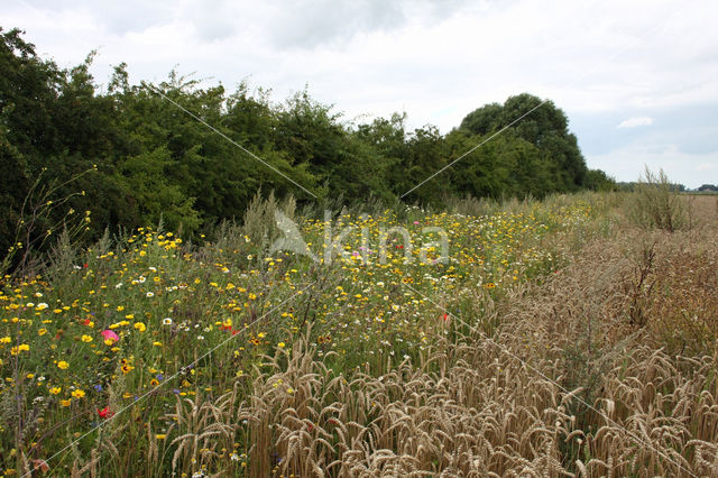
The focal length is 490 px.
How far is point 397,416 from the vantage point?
8.25 feet

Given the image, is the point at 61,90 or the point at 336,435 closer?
the point at 336,435

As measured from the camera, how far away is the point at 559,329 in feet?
13.3

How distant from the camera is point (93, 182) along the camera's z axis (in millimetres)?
6078

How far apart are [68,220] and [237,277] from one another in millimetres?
2409

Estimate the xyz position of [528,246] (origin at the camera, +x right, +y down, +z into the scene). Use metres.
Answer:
(2.72, 0.12, 7.78)

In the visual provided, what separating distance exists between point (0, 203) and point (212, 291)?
2.76 m

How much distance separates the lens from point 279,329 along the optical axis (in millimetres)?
3477

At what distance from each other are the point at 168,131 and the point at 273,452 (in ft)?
21.9

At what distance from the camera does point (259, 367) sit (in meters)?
3.26

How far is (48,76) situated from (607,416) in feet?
23.0

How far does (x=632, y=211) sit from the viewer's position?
11.3 metres

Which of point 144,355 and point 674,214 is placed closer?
point 144,355

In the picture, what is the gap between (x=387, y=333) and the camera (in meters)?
3.88

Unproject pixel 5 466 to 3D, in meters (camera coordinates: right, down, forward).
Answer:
(-1.70, 1.09, 2.33)

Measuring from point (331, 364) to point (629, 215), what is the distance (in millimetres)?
10243

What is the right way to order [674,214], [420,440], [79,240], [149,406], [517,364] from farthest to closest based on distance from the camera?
[674,214] → [79,240] → [517,364] → [149,406] → [420,440]

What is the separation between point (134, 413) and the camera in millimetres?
2381

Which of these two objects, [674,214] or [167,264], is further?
[674,214]

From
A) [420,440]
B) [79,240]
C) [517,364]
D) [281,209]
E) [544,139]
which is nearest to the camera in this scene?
[420,440]

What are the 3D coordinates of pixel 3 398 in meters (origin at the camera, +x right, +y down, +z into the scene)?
(-1.64, 0.74, 2.25)

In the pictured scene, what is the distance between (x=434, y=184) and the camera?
15398 mm

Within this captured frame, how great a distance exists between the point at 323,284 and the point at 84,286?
2.31 metres
